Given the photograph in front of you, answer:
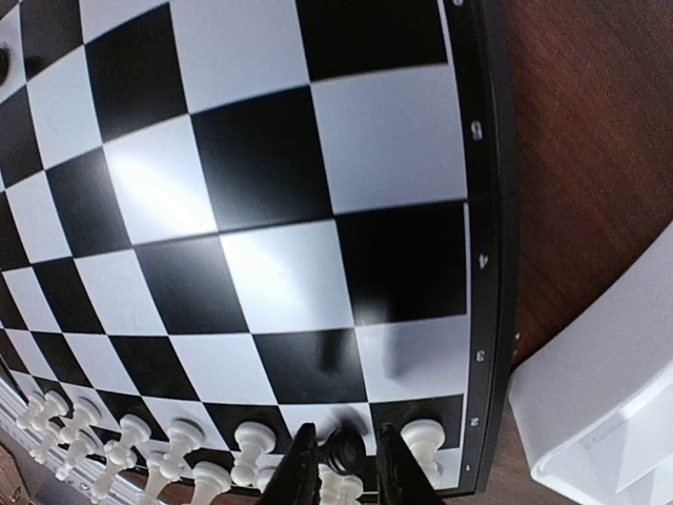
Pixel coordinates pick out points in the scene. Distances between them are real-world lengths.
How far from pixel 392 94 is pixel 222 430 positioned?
0.134 m

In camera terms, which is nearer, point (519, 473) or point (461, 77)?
point (461, 77)

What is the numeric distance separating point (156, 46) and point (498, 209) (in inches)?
3.79

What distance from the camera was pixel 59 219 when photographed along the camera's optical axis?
3.77 inches

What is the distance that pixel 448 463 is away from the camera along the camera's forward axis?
0.122 meters

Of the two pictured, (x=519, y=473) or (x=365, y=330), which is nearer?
(x=365, y=330)

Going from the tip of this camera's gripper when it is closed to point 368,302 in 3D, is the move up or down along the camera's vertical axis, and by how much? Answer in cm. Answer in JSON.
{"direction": "up", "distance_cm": 4.0}

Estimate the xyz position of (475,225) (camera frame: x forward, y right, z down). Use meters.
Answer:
(0.084, 0.033, -0.006)

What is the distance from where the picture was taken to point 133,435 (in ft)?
0.416

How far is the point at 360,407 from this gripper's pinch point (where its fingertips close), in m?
0.020

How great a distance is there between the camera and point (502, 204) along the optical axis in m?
0.081

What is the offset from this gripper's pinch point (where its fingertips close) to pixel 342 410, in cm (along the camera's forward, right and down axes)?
(2.1, -0.1, 0.0)

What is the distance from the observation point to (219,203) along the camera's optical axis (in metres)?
0.088

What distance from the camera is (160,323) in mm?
107

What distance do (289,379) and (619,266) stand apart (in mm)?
121

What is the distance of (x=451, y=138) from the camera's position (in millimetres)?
76

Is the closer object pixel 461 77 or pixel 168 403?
pixel 461 77

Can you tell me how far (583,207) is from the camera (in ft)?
0.307

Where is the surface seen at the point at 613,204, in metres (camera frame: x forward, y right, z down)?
(0.091, 0.088, -0.015)

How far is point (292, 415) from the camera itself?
0.382ft

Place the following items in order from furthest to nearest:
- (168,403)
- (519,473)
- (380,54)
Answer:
(519,473), (168,403), (380,54)

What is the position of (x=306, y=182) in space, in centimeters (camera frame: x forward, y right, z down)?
(8.4, -0.8, -1.6)

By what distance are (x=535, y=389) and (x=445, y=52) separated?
106 millimetres

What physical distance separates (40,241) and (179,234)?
68 mm

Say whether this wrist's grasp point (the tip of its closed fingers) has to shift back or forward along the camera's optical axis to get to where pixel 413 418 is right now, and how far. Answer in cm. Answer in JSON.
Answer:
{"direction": "forward", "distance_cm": 2.0}

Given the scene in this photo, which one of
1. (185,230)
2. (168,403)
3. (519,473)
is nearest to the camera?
(185,230)

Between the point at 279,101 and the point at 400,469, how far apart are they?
8.7cm
